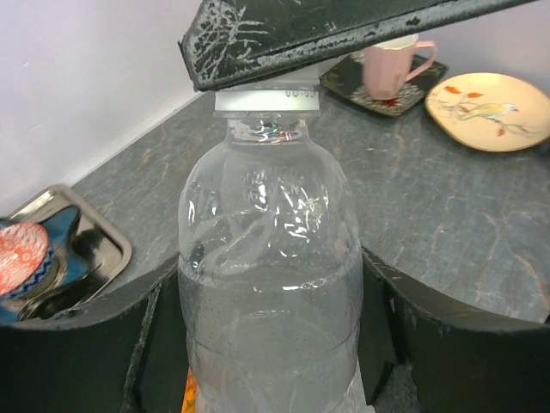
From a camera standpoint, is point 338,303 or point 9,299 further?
point 9,299

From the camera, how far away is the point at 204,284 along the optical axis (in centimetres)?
9.1

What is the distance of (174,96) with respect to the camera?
2.354 feet

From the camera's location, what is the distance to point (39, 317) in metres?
0.47

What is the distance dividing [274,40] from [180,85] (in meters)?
0.71

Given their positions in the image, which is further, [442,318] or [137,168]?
[137,168]

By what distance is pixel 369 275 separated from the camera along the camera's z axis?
0.369 ft

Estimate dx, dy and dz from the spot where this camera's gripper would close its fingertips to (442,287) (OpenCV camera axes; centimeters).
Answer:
(21.2, 8.5, 28.5)

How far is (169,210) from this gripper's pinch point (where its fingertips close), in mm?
448

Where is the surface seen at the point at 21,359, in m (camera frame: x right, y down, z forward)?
(-0.036, 0.021, 0.047)

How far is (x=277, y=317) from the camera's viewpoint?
0.09 m

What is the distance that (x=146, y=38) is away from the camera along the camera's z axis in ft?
2.02

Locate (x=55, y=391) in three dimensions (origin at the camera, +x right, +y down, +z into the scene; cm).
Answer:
(-3.6, 3.0, 5.4)

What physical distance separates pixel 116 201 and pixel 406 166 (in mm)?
496

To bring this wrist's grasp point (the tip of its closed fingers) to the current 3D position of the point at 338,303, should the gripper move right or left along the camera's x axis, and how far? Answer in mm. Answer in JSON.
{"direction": "right", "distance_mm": 18}

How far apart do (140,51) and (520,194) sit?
2.250ft

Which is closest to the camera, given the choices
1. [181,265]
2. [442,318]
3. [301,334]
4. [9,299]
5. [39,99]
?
[442,318]

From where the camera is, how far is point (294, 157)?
95 mm

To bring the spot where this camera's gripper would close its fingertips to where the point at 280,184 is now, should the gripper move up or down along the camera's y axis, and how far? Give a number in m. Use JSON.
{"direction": "up", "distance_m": 0.025}

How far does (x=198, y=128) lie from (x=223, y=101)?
0.61 meters

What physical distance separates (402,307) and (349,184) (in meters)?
0.47

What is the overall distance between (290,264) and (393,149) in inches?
21.16

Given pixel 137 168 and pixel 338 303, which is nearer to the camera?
pixel 338 303

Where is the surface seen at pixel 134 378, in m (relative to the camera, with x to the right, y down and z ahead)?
(-0.033, 0.039, 0.076)

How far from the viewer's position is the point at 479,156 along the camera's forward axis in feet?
1.80

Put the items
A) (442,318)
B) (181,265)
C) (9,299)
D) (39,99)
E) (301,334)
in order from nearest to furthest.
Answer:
(442,318)
(301,334)
(181,265)
(9,299)
(39,99)

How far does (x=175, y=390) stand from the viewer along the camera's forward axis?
0.11m
